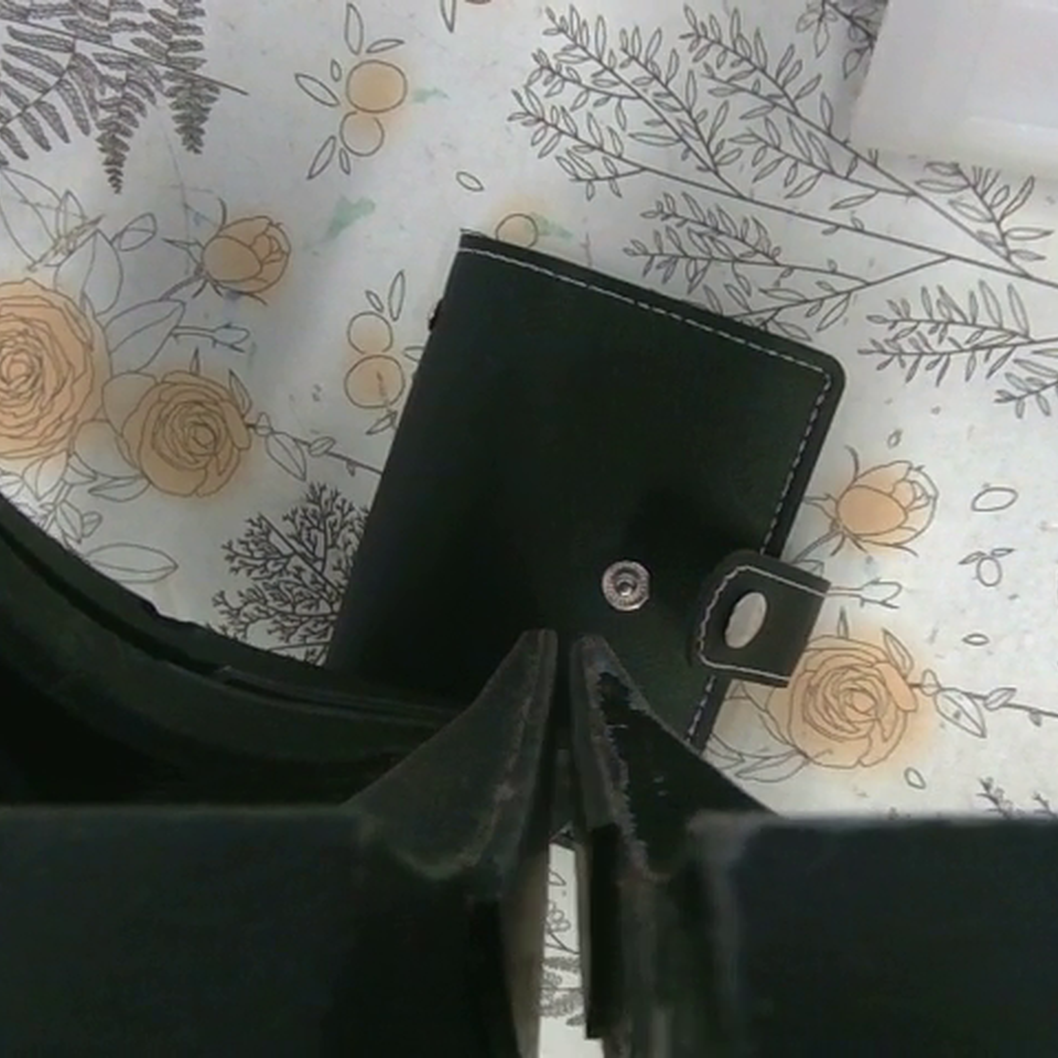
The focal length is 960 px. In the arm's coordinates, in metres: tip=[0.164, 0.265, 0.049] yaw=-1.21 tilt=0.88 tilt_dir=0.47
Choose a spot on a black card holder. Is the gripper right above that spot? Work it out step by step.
Black card holder: pixel (613, 428)
Going straight down, the gripper lands at: (582, 638)
Error right in the image ≈ 0.006 m
Error up in the image ≈ 0.038 m
Image right, in the arm's axes = (cos(yaw), sin(yaw)) = (cos(-1.21), sin(-1.21)) = (0.353, -0.936)
Image up, in the arm's axes = (-sin(yaw), cos(yaw)) = (0.936, 0.353)
Move = error right × image right + error up × image up = 0.006 × (0.353, -0.936) + 0.038 × (0.936, 0.353) = (0.038, 0.008) m
Target = tip + move = (0.164, 0.265) + (0.038, 0.008) = (0.202, 0.273) m
Length of the move = √(0.038² + 0.008²) = 0.039 m
Lined up (within 0.02 m)? 0.039 ≥ 0.02, so no
